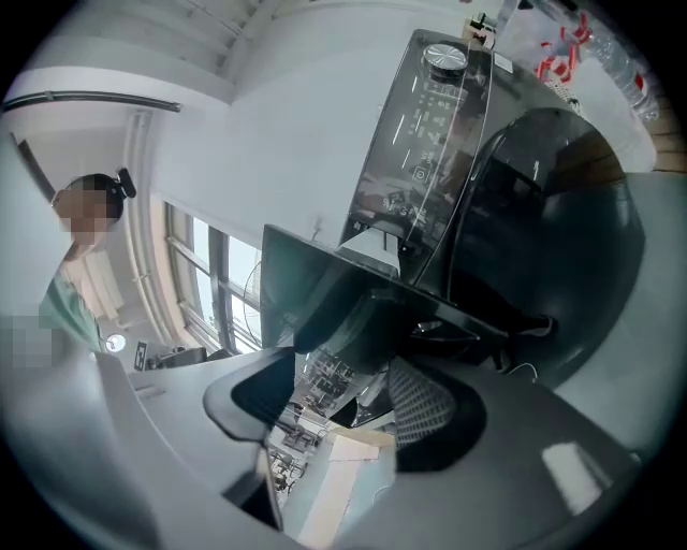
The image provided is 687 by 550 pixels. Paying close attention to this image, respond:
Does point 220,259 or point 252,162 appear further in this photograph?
point 220,259

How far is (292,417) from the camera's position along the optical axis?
2.023 meters

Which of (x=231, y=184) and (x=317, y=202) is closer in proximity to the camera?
(x=317, y=202)

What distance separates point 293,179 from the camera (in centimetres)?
97.5

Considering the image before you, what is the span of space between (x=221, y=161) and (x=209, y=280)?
178.7 centimetres

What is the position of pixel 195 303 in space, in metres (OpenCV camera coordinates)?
(-2.952, 0.693, 2.635)

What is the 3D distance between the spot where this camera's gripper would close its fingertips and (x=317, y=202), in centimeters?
101.2

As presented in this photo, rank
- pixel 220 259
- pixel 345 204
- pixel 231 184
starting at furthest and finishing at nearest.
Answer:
pixel 220 259
pixel 231 184
pixel 345 204

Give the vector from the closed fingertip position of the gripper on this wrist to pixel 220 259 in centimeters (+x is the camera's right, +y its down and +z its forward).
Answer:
(-156.9, -18.7, 174.7)

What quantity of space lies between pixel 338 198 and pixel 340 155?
0.261 meters

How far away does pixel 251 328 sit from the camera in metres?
2.175

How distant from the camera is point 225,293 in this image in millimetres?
2079

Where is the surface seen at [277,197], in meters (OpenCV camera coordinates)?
(-0.444, -0.511, 1.049)

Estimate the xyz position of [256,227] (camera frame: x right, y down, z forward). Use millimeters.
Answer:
(-669, -336, 1183)

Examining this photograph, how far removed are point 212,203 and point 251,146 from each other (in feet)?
2.276

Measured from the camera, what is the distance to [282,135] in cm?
88.4

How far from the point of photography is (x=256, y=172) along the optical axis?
1029 millimetres

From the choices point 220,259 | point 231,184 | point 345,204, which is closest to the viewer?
point 345,204

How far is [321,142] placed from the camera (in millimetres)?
845

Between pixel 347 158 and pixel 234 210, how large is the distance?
1014mm

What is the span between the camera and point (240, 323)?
223.2 cm

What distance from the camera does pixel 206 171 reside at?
115.4cm

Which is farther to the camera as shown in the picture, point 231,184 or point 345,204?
point 231,184

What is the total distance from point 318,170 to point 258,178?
1.621ft

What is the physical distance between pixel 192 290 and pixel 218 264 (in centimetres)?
148.2
